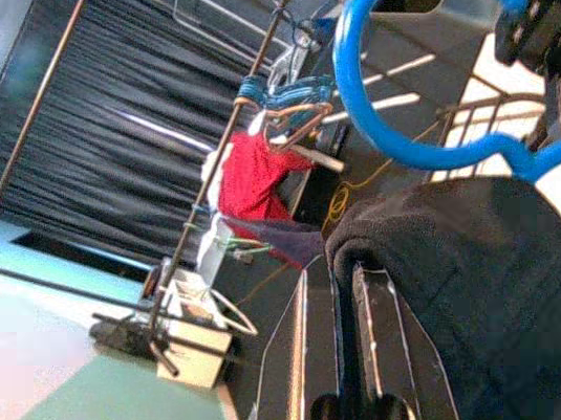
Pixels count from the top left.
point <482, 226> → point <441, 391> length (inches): 1.8
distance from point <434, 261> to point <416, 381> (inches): 1.2
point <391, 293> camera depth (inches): 3.1
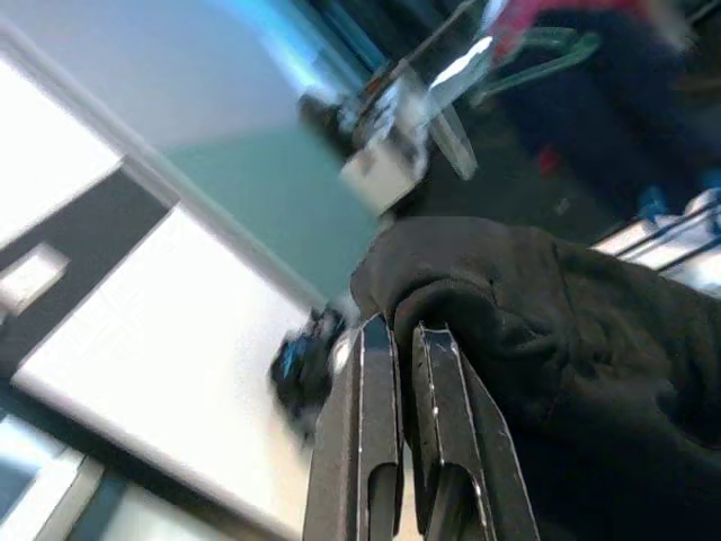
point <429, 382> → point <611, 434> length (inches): 2.0
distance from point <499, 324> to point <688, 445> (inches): 2.1
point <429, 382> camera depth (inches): 3.1
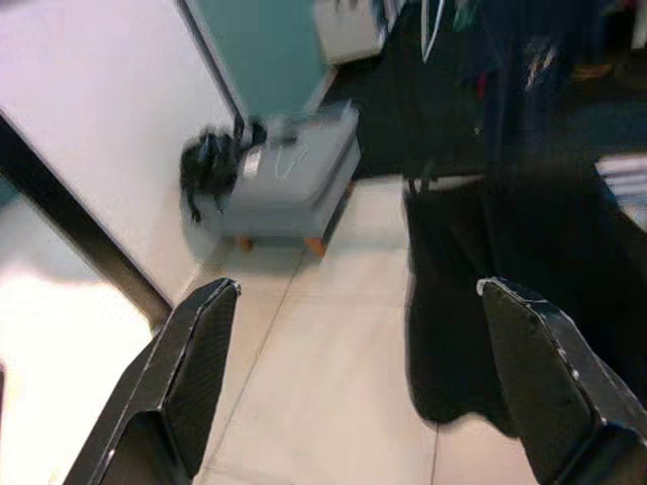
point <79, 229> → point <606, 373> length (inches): 45.6
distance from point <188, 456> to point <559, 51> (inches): 41.7
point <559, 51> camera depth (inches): 34.6
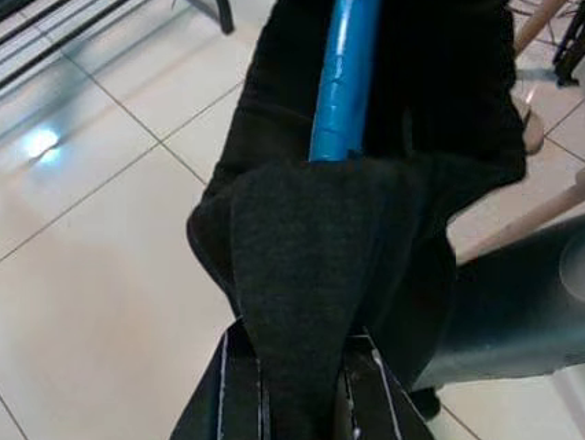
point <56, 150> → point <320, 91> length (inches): 41.6
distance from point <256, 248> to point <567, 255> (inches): 12.7
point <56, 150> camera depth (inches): 42.7
